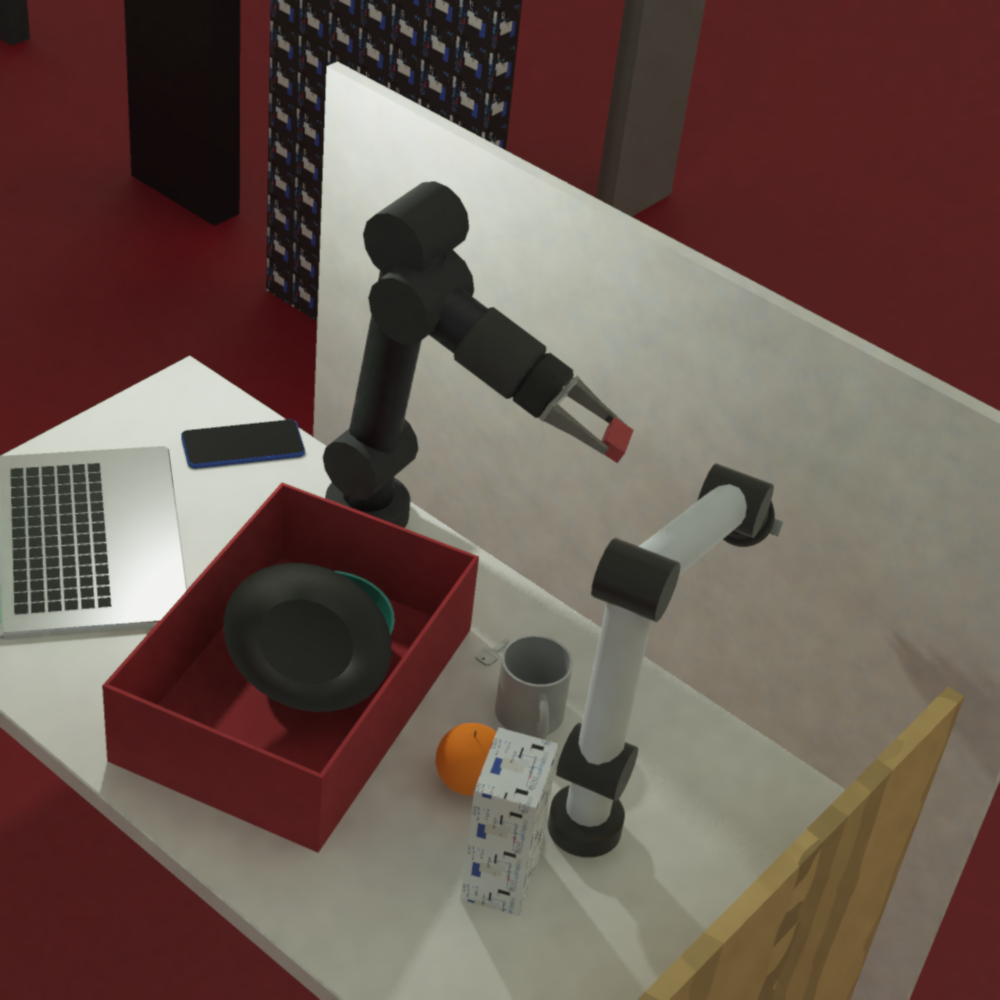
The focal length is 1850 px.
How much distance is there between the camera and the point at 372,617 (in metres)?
2.098

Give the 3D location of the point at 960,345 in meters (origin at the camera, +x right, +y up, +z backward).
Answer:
(1.056, 0.354, -4.246)

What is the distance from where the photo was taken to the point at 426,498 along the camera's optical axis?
280.4 centimetres

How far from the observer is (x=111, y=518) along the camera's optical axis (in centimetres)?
228.5

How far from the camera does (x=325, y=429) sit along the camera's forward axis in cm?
289.7

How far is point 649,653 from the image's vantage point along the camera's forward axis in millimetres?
2620

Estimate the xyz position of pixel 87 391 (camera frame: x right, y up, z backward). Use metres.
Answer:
(-0.851, 0.224, -3.817)

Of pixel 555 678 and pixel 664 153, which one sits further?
pixel 664 153

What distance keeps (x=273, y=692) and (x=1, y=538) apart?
1.522ft

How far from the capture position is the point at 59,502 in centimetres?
229.7

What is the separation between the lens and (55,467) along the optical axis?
234.7 centimetres

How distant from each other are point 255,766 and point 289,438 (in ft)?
2.123

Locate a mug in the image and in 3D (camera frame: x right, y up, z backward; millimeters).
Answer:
[528,699], at (32, -221, -2054)

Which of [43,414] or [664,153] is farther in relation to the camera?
[664,153]

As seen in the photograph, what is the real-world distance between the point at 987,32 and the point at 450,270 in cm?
394.7

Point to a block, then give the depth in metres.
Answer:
(617, 439), 2.025 metres

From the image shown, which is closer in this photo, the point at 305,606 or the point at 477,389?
the point at 305,606

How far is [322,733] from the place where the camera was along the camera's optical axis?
2065 millimetres

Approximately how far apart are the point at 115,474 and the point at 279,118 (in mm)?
1674
